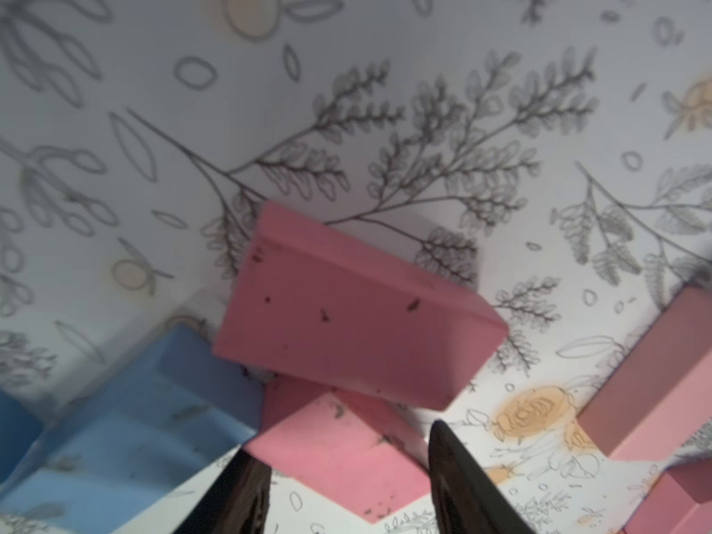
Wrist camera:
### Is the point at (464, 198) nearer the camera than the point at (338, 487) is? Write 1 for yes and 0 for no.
1

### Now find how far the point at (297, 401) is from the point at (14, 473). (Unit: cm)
6.9

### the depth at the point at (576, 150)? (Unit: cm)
6.8

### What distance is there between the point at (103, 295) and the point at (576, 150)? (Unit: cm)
11.0

